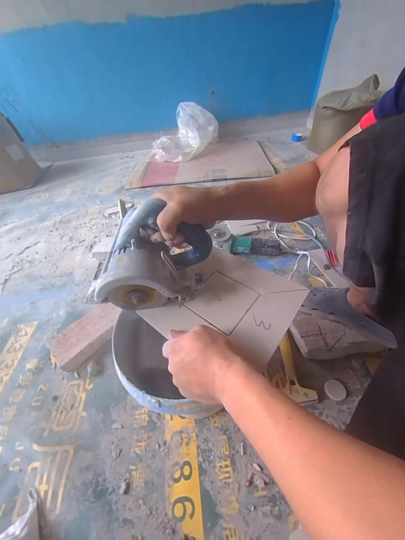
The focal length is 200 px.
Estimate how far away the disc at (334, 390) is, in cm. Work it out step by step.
Edge pixels: (324, 391), (346, 391)
True size ≈ 5.0 cm
Size in the image = 346 - 324 = 22 px
Depth = focal length * true size / size in the image = 200 * 5.0 / 22 = 45.5 cm
